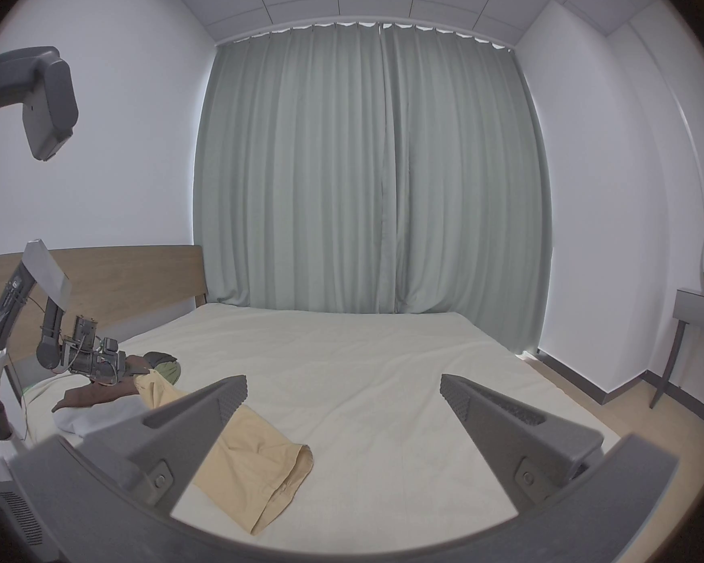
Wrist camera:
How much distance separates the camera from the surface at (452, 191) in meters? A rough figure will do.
About 1.3 m
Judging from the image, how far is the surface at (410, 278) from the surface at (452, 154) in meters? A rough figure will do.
About 0.9 m
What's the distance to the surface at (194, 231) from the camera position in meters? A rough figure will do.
About 1.4 m
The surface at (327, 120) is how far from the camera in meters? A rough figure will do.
About 1.2 m
